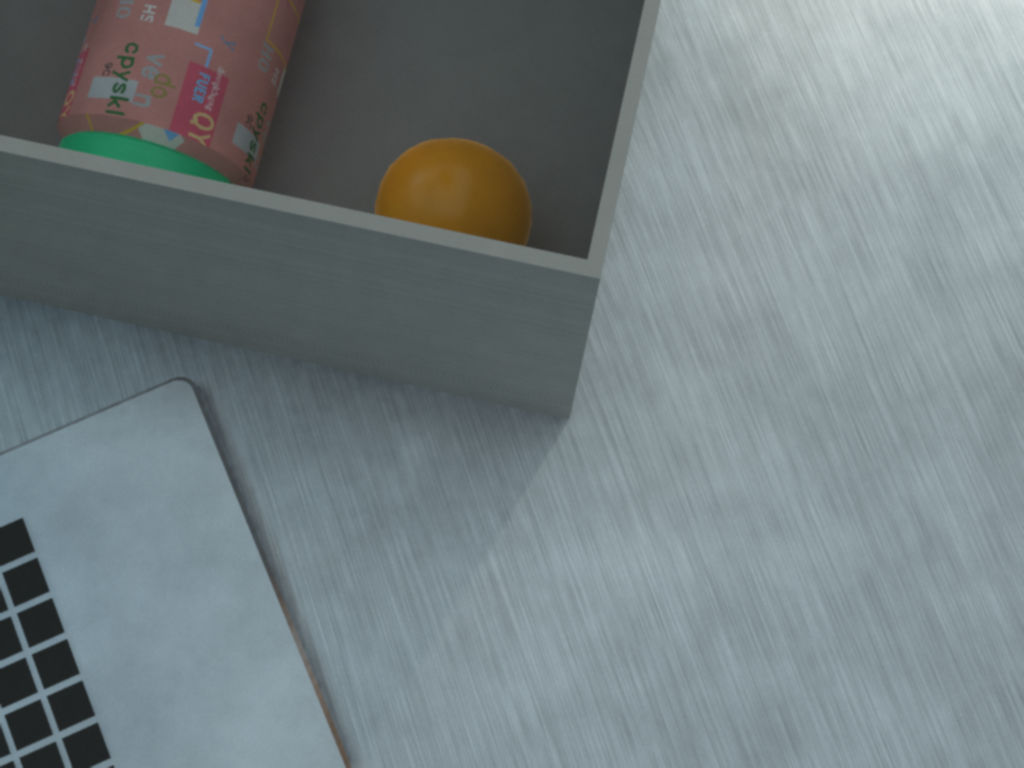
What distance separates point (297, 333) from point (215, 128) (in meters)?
0.092

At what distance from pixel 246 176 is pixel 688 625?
0.275 meters

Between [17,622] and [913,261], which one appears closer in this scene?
[17,622]

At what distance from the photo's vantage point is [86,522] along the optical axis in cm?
54.2

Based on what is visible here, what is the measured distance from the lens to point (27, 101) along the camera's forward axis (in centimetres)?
59.3

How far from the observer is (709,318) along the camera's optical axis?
1.876 feet

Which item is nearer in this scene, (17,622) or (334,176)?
(17,622)

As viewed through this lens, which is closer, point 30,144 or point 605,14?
point 30,144

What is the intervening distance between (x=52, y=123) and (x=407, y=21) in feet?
0.580

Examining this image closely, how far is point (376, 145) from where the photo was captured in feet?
1.927

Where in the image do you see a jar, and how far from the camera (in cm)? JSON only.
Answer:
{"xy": [181, 84], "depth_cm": 50.6}

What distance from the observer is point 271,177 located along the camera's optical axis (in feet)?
1.917

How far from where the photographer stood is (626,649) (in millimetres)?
541

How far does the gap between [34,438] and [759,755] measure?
1.140 feet

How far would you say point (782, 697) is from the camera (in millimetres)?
536

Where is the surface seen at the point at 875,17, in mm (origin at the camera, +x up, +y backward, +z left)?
(179, -603, -177)

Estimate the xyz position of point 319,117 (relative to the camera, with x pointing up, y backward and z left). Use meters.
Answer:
(0.127, -0.590, 0.092)

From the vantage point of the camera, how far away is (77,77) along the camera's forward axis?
1.698ft
